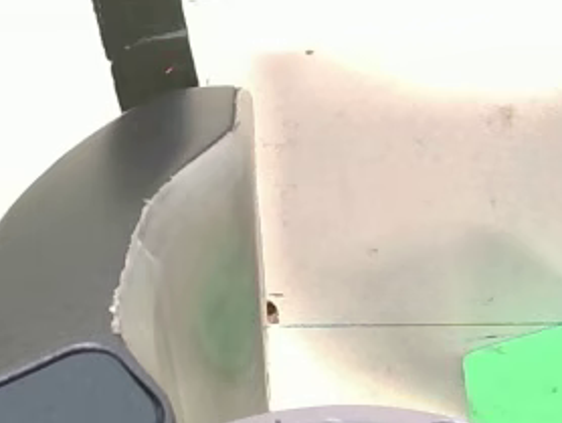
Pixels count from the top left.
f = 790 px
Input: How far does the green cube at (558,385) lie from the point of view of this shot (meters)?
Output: approx. 0.198m
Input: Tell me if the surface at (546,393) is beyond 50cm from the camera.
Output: no
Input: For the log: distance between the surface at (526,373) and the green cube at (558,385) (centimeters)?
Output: approx. 0.9cm
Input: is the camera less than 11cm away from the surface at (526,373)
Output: no
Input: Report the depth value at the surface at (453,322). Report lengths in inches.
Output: approx. 8.4in
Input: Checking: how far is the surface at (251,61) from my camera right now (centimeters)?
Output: approx. 17.5cm
